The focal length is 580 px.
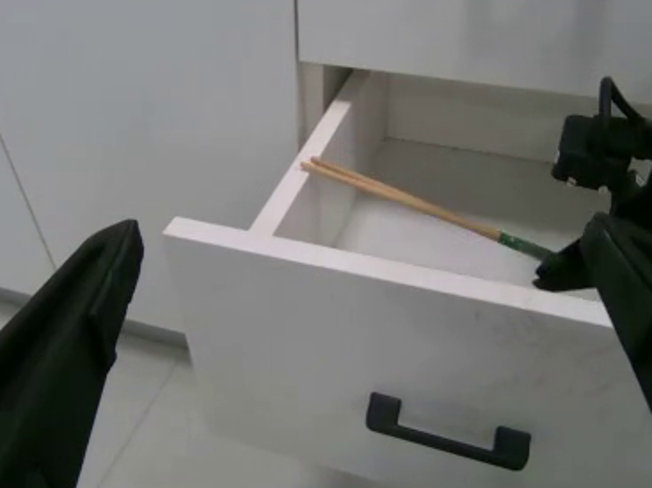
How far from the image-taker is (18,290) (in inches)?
34.05

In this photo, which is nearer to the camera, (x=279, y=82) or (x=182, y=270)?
(x=182, y=270)

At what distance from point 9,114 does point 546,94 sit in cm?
60.2

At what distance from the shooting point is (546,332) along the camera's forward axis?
1.007 feet

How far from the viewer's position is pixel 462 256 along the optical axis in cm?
59.1

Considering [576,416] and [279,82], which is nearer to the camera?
[576,416]

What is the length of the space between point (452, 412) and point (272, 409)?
127 mm

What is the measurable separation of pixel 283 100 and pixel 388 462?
33.8cm

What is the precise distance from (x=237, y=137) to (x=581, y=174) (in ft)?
1.155

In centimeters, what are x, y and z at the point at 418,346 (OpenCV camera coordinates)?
(5.4, 6.0, 33.9)

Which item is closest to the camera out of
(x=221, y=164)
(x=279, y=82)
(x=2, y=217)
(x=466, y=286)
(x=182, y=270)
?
(x=466, y=286)

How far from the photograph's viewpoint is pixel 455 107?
2.274 feet

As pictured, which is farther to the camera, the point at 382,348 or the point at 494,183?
the point at 494,183

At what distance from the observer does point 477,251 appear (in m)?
0.595

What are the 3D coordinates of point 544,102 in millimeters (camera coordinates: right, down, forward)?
(243, -157, 658)

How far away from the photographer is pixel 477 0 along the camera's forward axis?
0.463 metres

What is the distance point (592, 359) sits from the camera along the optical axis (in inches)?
12.14

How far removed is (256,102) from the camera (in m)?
0.567

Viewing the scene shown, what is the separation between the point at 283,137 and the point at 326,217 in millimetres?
101

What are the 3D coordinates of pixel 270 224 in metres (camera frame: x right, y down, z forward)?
(-0.040, -0.013, 0.420)

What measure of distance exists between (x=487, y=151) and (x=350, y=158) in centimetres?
21.7

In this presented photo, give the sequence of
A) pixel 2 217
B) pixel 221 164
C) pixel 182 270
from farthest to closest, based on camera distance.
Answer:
pixel 2 217, pixel 221 164, pixel 182 270

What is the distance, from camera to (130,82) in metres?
0.595
